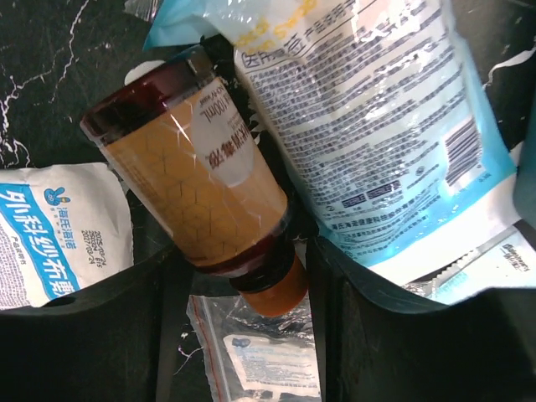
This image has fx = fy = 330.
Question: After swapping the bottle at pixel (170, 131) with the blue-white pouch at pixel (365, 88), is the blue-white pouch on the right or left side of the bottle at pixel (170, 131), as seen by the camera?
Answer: left

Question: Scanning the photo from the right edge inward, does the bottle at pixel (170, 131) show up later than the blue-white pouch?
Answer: yes

